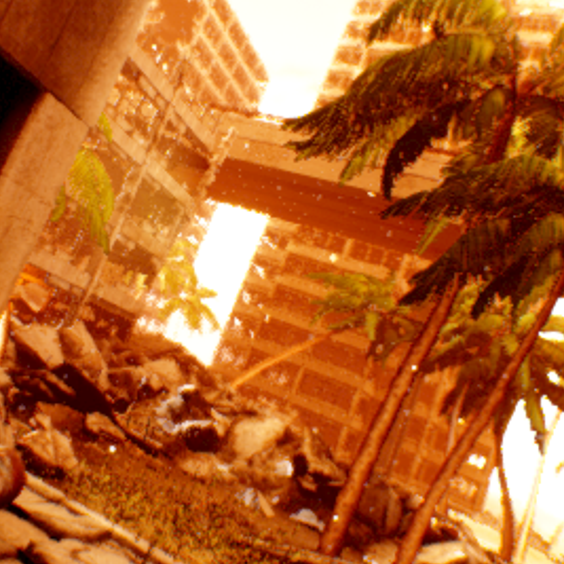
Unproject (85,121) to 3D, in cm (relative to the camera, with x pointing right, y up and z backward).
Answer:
(-78, 63, -253)

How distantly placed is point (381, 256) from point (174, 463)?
47189 millimetres

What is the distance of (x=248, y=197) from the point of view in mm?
52598

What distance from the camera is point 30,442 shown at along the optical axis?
925 cm

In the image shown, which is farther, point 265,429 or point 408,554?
point 265,429

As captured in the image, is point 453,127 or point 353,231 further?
point 353,231

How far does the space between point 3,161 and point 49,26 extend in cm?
50

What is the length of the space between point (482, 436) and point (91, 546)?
2333 inches

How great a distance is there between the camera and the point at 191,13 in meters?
75.8

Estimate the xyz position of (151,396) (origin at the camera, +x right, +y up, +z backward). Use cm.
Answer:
(-465, -388, -2335)

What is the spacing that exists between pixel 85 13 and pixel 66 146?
0.50 metres

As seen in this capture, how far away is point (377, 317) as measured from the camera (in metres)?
34.3

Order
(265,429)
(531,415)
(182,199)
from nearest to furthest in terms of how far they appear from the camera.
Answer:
(265,429), (531,415), (182,199)

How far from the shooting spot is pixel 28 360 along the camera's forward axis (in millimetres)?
20269

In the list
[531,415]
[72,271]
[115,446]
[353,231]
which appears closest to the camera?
[115,446]

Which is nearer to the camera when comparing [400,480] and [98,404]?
[98,404]

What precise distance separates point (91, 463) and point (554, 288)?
10058 mm

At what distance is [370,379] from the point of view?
59020mm

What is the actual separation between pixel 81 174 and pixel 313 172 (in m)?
28.0

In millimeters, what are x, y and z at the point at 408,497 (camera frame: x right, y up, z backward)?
(3460, -6092, -20649)

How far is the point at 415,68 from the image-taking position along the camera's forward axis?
12582mm

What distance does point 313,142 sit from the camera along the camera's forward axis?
15.4m

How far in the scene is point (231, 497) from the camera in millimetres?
16953
